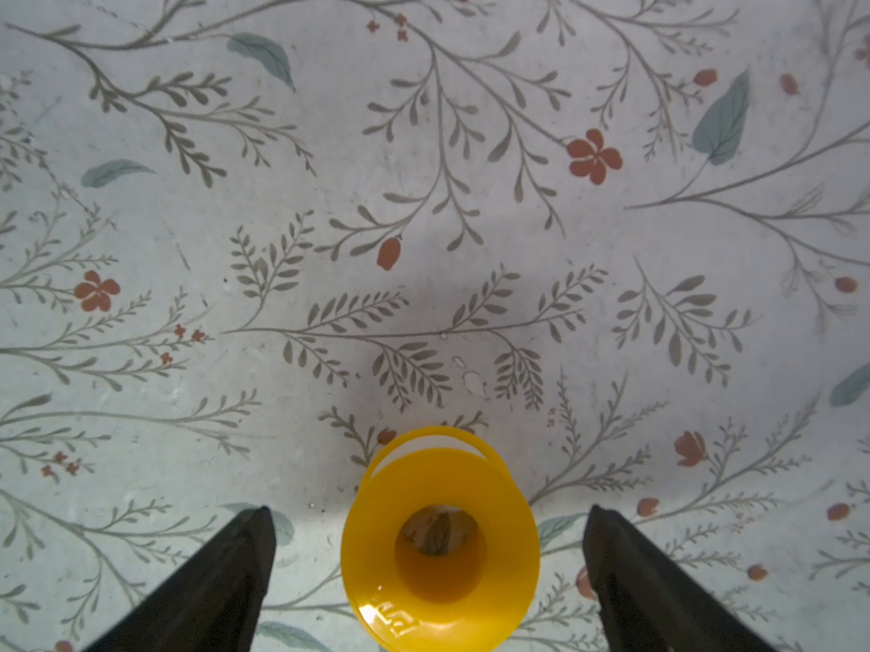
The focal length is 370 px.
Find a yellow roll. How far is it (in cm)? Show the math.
Position in the image: (444, 606)
Edge pixels: (342, 543), (539, 543)
Size in the image = 539 - 342 = 197 px
Real size: about 5.5 cm
Depth = focal length * real size / size in the image = 370 * 5.5 / 197 = 10.3 cm
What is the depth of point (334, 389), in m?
0.131
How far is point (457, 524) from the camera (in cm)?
13.2
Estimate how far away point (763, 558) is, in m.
0.136
